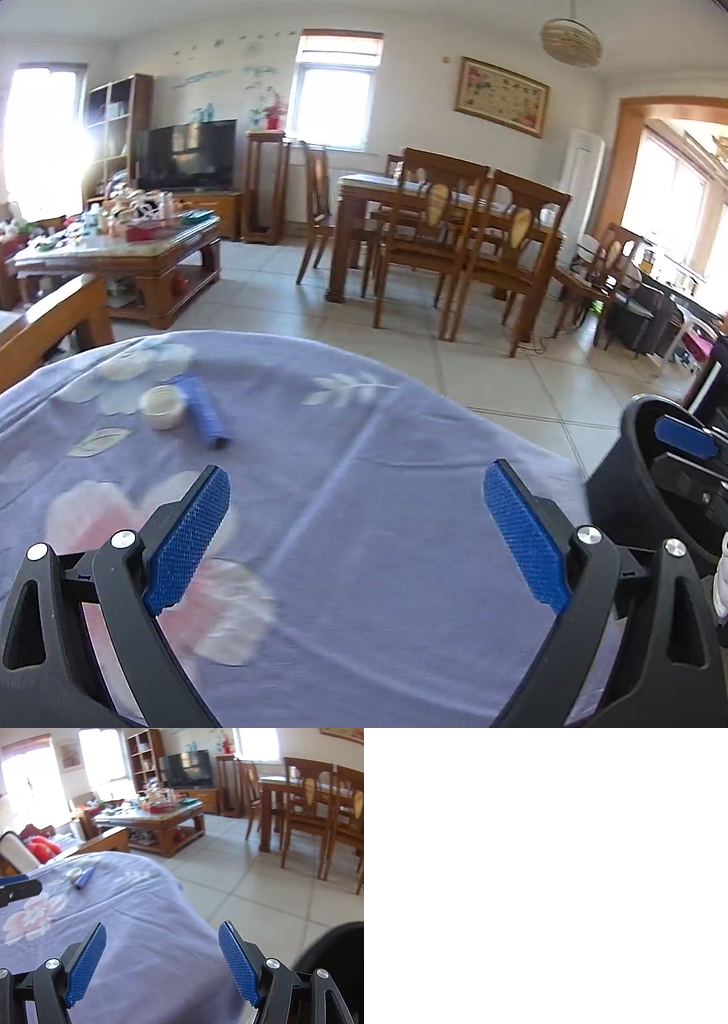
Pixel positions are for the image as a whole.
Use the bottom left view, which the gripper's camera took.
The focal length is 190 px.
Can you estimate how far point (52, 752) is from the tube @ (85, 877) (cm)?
~371.6 centimetres
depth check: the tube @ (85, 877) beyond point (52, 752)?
nope
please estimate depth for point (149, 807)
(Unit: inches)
Estimated at 79.1 inches.
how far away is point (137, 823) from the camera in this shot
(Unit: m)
1.968 metres or so.
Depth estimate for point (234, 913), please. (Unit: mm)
That's 1200 millimetres.
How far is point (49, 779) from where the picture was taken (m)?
The camera is 2.514 metres from point (49, 779).
